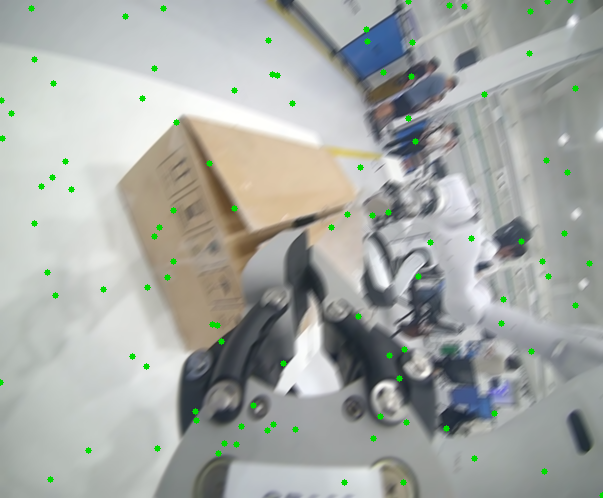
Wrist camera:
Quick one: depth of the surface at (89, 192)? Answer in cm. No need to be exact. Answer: Roughly 25 cm from the viewpoint.
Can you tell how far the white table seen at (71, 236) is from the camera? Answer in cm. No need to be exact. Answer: It's about 23 cm away.
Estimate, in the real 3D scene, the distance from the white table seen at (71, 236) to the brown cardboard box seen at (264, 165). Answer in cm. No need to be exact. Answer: Just about 22 cm.
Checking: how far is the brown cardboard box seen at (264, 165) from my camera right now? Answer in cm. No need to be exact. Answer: Approximately 24 cm.
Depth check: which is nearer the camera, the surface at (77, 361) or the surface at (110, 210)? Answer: It looks like the surface at (77, 361) is nearer.
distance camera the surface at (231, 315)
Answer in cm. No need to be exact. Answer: Its depth is about 22 cm.
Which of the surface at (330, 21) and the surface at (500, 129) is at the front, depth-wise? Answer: The surface at (330, 21).
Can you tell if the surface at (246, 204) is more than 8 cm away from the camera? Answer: Yes.
